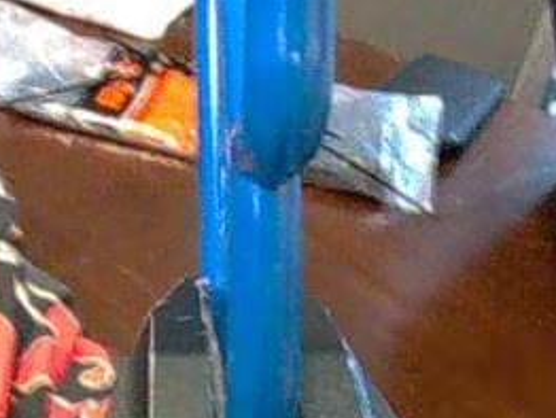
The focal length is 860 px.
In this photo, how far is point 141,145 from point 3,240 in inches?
5.58

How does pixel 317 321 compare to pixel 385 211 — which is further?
pixel 385 211

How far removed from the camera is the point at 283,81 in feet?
0.21

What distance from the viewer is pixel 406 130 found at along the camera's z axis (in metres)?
0.53

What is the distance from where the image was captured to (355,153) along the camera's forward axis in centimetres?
50.7

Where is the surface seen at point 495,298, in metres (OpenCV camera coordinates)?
(0.104, 0.043, 0.446)

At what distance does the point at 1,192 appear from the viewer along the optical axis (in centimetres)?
39.1

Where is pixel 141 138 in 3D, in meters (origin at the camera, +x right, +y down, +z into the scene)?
(-0.079, -0.040, 0.489)

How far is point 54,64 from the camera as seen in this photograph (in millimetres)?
527

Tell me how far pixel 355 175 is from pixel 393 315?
0.11 meters

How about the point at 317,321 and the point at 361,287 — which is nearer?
the point at 317,321

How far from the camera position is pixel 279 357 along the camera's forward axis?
76 millimetres

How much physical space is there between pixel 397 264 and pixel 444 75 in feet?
0.87

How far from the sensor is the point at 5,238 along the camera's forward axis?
368 mm

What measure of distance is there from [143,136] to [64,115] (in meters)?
0.05

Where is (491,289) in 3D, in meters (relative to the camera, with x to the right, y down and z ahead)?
(0.104, 0.039, 0.452)

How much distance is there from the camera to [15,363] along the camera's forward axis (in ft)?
0.99

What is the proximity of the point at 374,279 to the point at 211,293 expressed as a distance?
0.34 meters

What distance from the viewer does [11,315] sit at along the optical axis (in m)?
0.31
